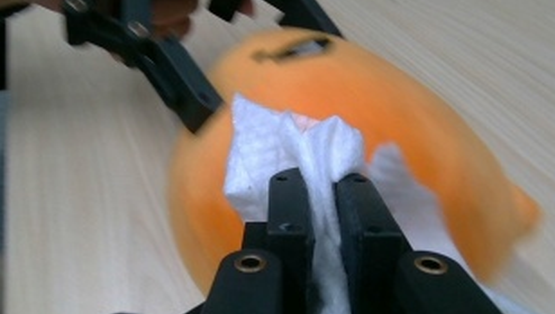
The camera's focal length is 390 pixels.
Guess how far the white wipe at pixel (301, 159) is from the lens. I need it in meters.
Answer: About 0.099 meters from the camera.
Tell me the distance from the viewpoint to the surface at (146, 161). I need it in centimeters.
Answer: Somewhere near 24.9 centimeters.
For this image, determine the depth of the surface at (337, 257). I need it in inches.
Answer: It's about 3.4 inches away.
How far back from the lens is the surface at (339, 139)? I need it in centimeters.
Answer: 10.1 centimeters or so.
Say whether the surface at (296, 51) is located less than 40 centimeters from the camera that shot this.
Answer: yes
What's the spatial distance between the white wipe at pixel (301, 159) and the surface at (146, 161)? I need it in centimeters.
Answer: My estimate is 17.5 centimeters.
